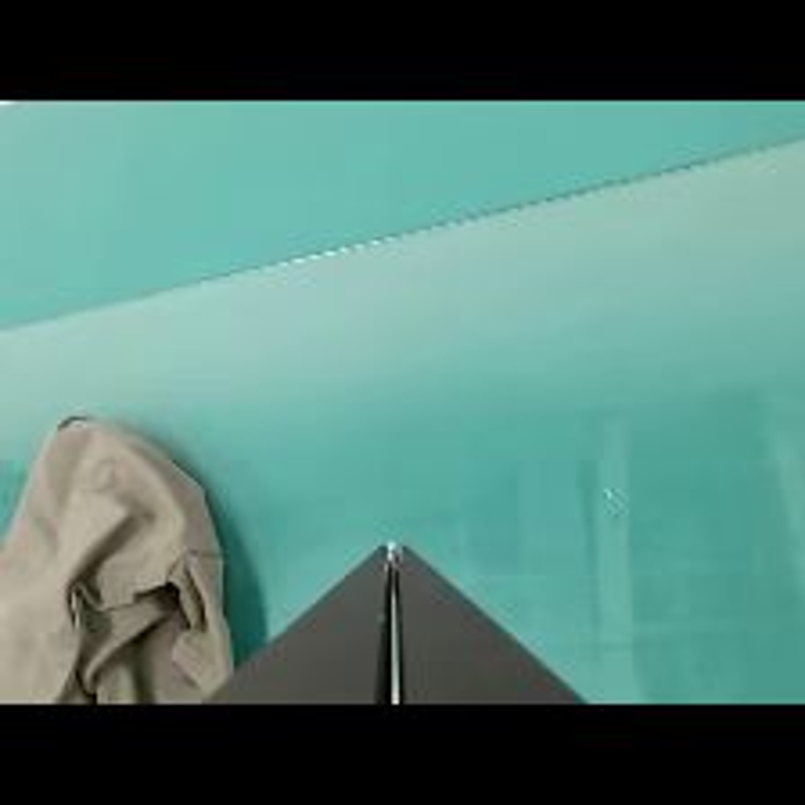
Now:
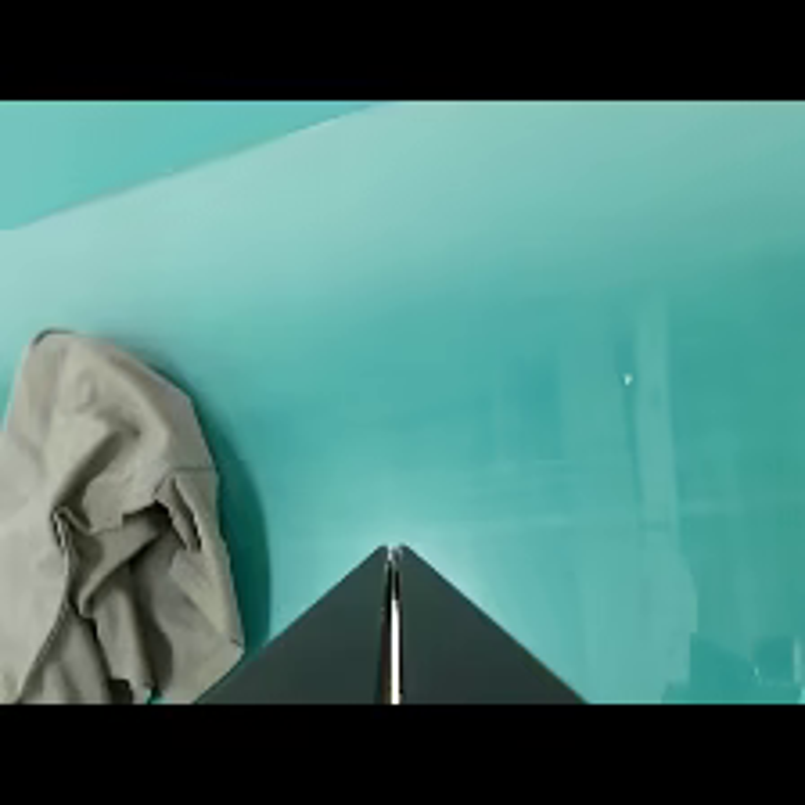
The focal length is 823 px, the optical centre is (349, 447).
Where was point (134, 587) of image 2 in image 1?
[137, 665]
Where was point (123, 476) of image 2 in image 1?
[138, 557]
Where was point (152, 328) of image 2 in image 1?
[173, 422]
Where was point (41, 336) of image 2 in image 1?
[66, 422]
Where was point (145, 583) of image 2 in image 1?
[148, 662]
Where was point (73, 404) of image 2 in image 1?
[92, 487]
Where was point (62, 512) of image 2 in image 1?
[77, 587]
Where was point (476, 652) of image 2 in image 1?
on the gripper
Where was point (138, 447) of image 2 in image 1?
[152, 530]
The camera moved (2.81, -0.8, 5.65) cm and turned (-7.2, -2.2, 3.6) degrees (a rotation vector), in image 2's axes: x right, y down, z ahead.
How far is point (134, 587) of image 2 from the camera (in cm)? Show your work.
Match in image 1: (137, 665)
Lens distortion: small
Without the rotation = (137, 665) rotated by (7.2, 2.2, -3.6) degrees = (186, 567)
Parallax in x = 186 - 134 = 52 px
Pixels from centre = 186 - 349 = -163 px
Depth = (focal length * move right - pixels from centre * move ahead) / parallax = (823 * 2.81 - (-163) * 5.65) / 52 = (2312.63 - (-920.95)) / 52 = 3233.58 / 52 = 62.2 cm
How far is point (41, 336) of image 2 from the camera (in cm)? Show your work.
Match in image 1: (66, 422)
Lens distortion: small
Without the rotation = (66, 422) rotated by (7.2, 2.2, -3.6) degrees = (94, 335)
Parallax in x = 94 - 41 = 53 px
Pixels from centre = 94 - 349 = -255 px
Depth = (focal length * move right - pixels from centre * move ahead) / parallax = (823 * 2.81 - (-255) * 5.65) / 53 = (2312.63 - (-1440.75)) / 53 = 3753.38 / 53 = 70.8 cm
